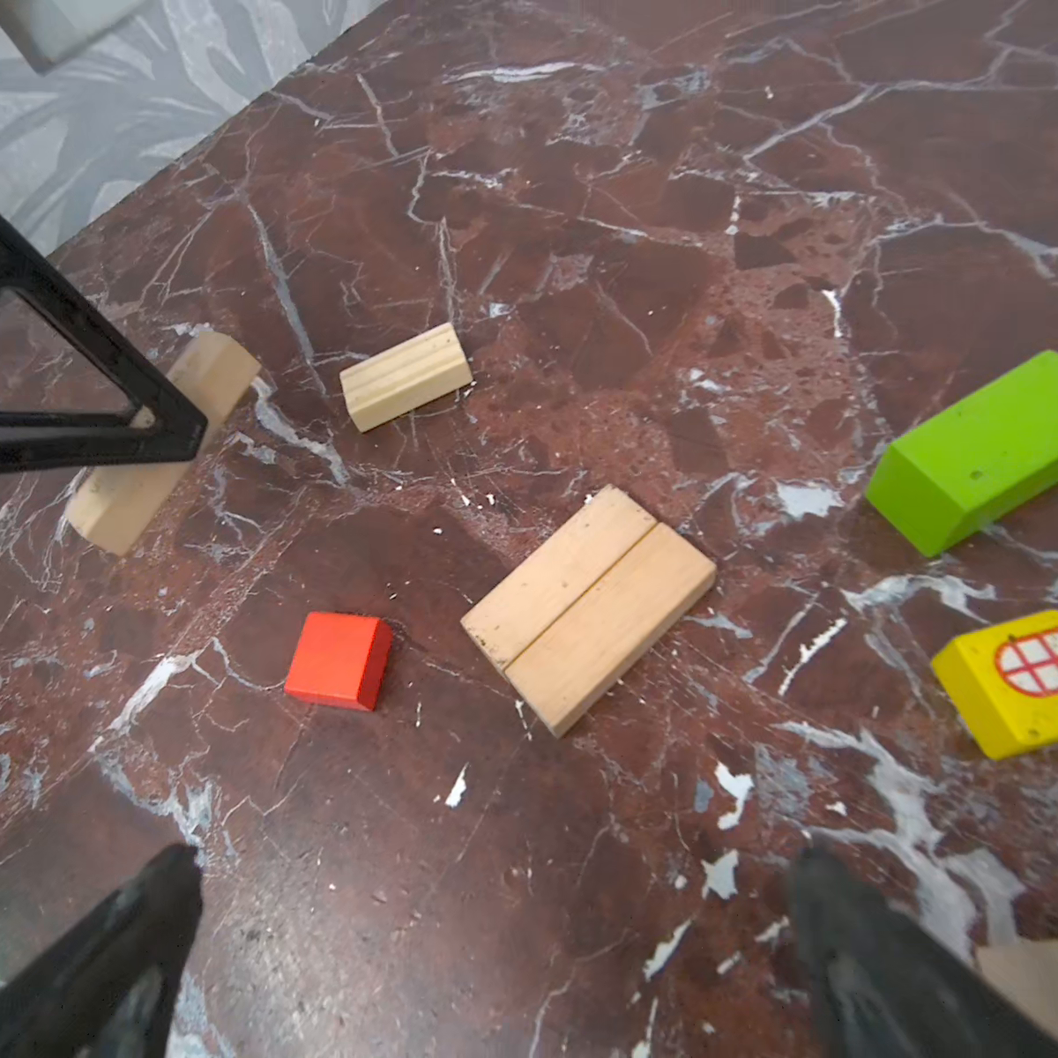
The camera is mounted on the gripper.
Query: Which way across the photo must the yellow cube at pixel x=1030, y=685 be dragged so that it reaches the red cube at pixel x=336, y=674? Answer right or left.
Result: Left
Query: From what you can see, is the red cube at pixel x=336, y=674 narrow enough to fit between fingers opened to 50 millimetres? True or false?
Result: True
Query: So if the green bar at pixel x=1035, y=424 were to go to where the plain plank at pixel x=612, y=523 is, what's that move in the camera's left/right, up/down and forward/back?
Result: 122 millimetres to the left; 28 millimetres down; 36 millimetres forward
Query: Is the measured width of the plain plank at pixel x=612, y=523 above 47 millimetres? True or false?
Result: False
Query: For reaching the green bar at pixel x=1035, y=424, does the red cube at pixel x=336, y=674 go up or down in the picture?
Result: Up
